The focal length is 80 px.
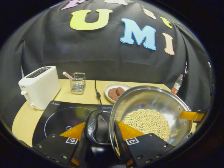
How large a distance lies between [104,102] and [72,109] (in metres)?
0.176

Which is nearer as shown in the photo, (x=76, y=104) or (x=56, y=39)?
(x=76, y=104)

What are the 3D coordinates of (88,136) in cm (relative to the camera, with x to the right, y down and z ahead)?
(-3.1, 8.8, 8.0)

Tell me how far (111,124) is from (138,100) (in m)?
0.152

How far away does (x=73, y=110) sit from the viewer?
0.738ft

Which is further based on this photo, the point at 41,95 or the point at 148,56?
the point at 148,56

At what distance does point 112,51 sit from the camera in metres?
0.514

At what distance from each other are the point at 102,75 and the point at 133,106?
1.395 feet

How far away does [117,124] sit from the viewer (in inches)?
4.67

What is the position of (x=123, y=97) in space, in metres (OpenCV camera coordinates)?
(0.030, 0.037, 0.184)

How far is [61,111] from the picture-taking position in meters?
0.207

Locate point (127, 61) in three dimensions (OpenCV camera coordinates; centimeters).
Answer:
(13.1, -21.0, 57.0)

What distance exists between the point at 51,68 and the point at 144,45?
0.708 meters

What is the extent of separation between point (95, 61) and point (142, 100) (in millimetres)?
443

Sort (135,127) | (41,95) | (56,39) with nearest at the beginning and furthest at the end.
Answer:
(135,127), (41,95), (56,39)

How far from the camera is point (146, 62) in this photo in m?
0.604

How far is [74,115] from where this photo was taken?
0.682ft

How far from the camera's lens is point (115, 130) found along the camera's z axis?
10.0 cm

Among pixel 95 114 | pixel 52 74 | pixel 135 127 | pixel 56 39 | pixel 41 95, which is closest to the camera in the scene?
pixel 95 114

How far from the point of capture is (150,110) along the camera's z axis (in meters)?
0.233

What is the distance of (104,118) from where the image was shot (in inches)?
8.46

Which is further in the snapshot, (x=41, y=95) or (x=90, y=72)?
(x=90, y=72)

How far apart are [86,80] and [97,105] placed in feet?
1.147
